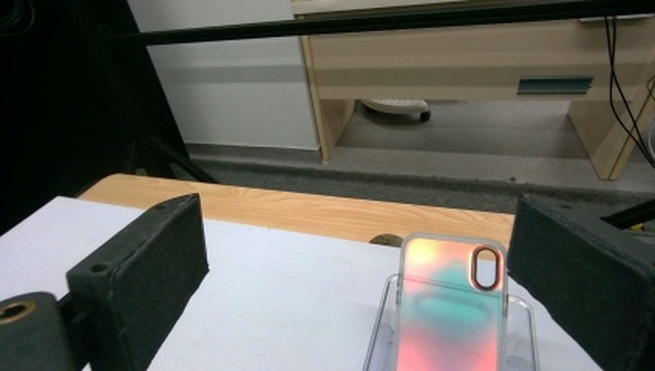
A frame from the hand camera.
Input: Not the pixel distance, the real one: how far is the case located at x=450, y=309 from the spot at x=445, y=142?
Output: ~1.6 m.
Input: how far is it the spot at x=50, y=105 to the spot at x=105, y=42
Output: ~0.3 m.
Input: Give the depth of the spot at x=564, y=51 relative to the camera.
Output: ~1.1 m.
